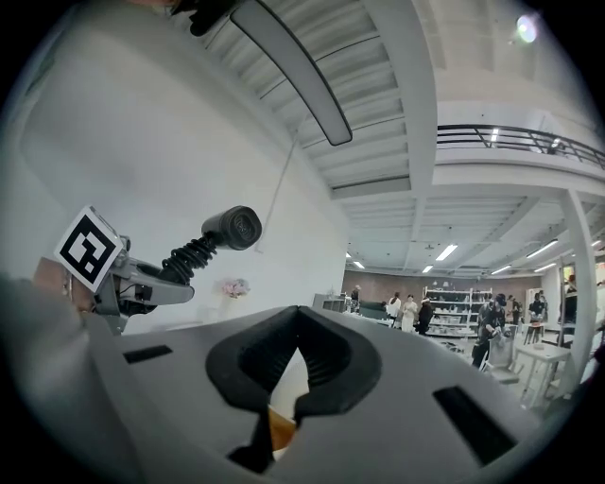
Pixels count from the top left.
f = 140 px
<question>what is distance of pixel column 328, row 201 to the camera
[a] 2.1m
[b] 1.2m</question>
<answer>[a] 2.1m</answer>
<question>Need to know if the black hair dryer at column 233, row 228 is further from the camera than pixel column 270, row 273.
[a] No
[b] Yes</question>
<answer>[a] No</answer>
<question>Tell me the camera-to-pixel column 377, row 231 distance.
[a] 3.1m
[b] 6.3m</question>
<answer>[a] 3.1m</answer>
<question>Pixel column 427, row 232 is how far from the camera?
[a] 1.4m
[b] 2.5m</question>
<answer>[b] 2.5m</answer>
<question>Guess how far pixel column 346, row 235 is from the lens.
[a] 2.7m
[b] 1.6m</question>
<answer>[a] 2.7m</answer>
